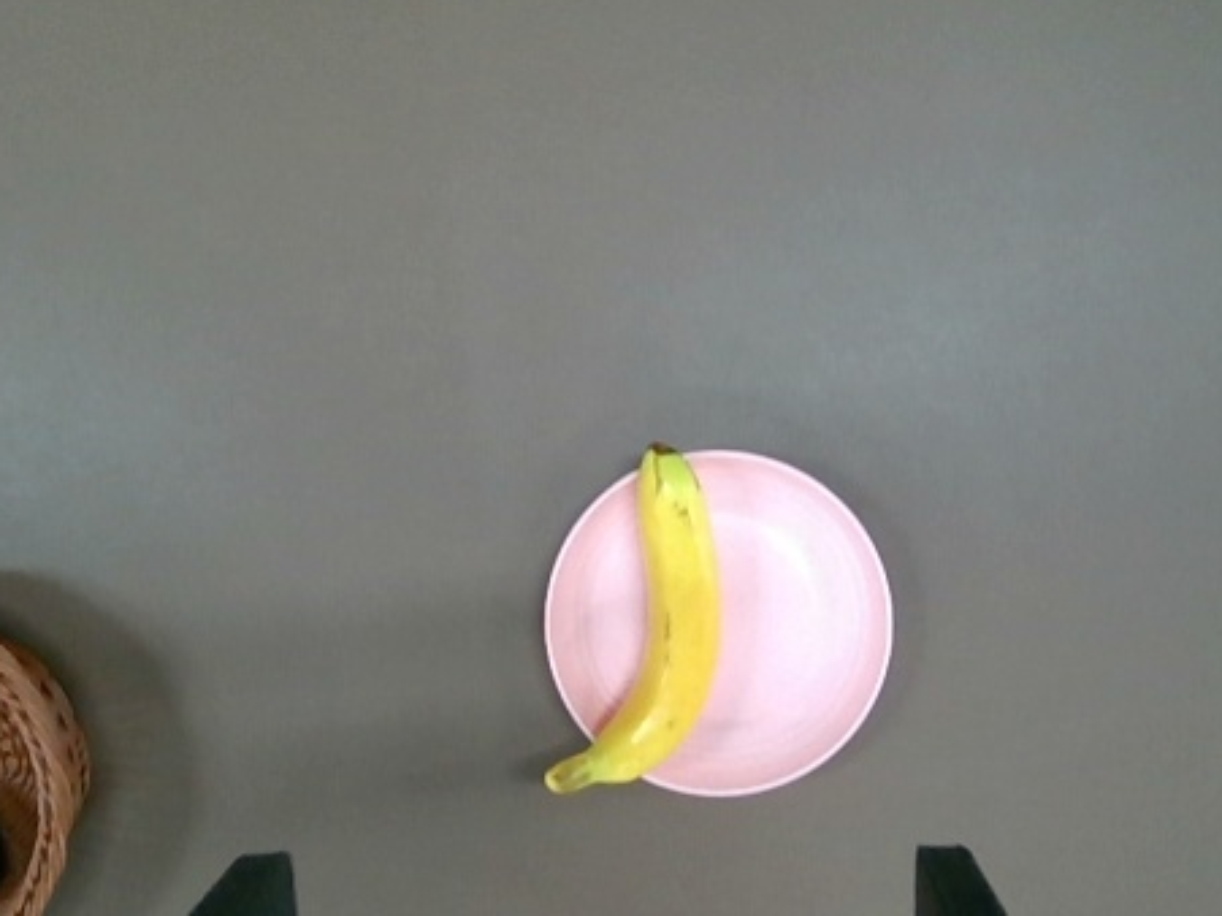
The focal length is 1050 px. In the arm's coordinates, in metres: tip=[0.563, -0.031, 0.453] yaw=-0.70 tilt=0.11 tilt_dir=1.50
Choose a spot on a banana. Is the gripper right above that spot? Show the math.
Banana: pixel (684, 611)
Spot straight below the gripper: (696, 574)
Offset right in the image ~ -0.007 m
Offset up in the image ~ -0.020 m
Image right, in the arm's axes = (cos(yaw), sin(yaw)) = (cos(-0.70), sin(-0.70)) = (0.765, -0.644)
Image up, in the arm's axes = (-sin(yaw), cos(yaw)) = (0.644, 0.765)
Move = offset right * image right + offset up * image up = -0.007 * (0.765, -0.644) + (-0.020) * (0.644, 0.765) = (-0.018, -0.011) m
New position = tip + move = (0.563, -0.031) + (-0.018, -0.011) = (0.545, -0.042) m
Length of the move = sqrt((-0.018)**2 + (-0.011)**2) = 0.021 m
Lined up (within 0.02 m)? 0.021 >= 0.02, so no
